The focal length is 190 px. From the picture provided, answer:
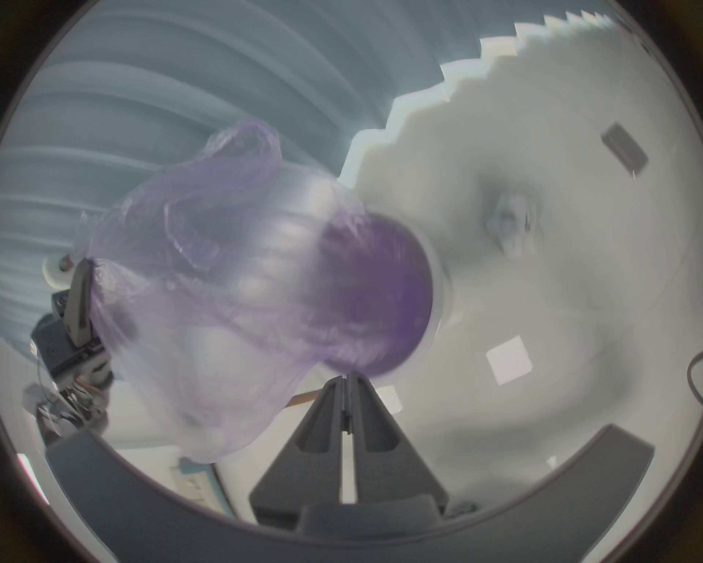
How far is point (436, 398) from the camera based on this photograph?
0.362 metres

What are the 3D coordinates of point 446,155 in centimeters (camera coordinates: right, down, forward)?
(23.9, -31.6, 38.4)

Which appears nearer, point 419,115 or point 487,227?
point 487,227

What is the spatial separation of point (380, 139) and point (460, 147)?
0.257 metres

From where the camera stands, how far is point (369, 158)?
1.755ft

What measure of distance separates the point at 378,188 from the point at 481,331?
447mm

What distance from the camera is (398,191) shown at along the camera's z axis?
0.465m

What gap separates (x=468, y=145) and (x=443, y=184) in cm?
12.3

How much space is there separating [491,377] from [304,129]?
0.731m

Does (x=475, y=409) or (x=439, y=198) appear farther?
(x=439, y=198)

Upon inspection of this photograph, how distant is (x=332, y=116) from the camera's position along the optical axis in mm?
443

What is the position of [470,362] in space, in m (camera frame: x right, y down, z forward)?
(0.246, 0.162, 0.331)

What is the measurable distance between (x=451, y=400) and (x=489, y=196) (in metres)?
0.443

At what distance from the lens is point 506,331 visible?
0.295 metres

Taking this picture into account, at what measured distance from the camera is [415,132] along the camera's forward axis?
1.434 ft

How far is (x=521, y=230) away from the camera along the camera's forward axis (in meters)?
0.248

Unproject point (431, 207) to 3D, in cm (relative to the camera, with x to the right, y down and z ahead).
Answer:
(19.2, -17.9, 40.9)

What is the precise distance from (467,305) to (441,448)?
341mm

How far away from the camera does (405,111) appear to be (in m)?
0.455

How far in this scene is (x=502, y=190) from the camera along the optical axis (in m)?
0.307
